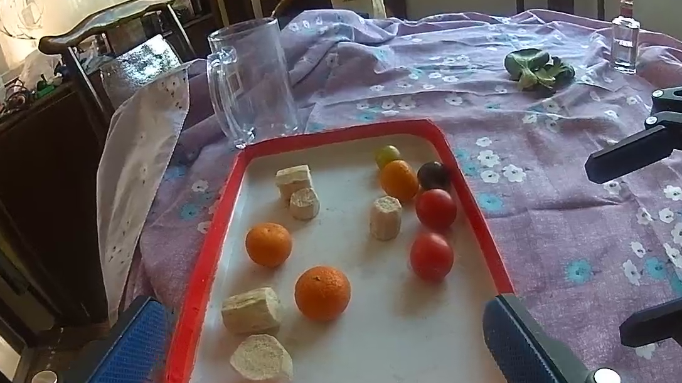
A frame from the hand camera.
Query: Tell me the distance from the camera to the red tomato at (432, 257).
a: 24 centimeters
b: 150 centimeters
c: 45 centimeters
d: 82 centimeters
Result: a
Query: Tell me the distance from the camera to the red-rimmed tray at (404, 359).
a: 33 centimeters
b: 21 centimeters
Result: b
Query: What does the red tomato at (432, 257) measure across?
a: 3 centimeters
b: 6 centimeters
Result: a
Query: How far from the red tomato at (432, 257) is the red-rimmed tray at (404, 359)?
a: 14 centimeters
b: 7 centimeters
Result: b
